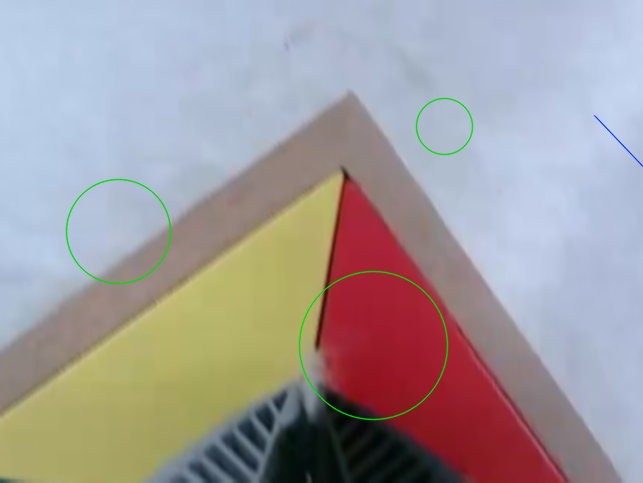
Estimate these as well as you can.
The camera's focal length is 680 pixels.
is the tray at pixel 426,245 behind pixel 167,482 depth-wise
yes
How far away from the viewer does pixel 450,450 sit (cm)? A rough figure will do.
around 13 cm
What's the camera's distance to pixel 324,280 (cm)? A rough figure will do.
around 13 cm
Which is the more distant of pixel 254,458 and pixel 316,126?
pixel 316,126
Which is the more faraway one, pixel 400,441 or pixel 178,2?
pixel 178,2
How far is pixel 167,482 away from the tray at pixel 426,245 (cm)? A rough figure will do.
around 7 cm
